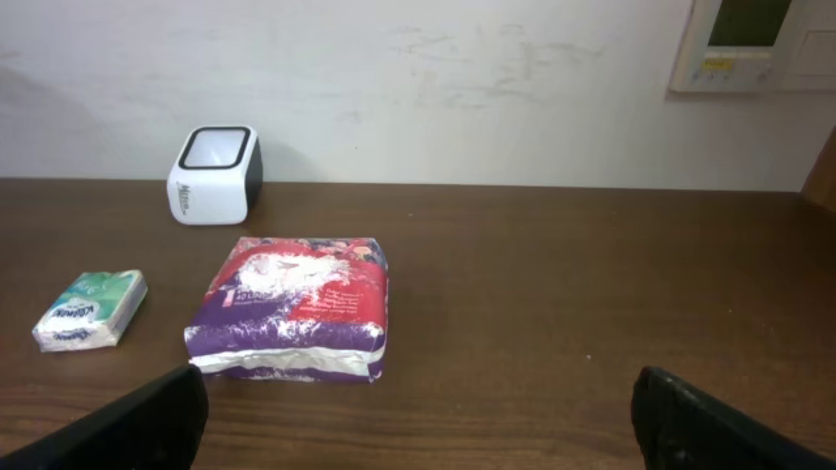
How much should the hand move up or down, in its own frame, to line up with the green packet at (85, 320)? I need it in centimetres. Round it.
down by 12cm

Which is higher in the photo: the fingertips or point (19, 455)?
the fingertips

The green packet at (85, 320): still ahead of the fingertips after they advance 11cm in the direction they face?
yes

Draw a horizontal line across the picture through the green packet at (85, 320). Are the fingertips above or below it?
below

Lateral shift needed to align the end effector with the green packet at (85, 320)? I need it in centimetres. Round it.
left by 25cm

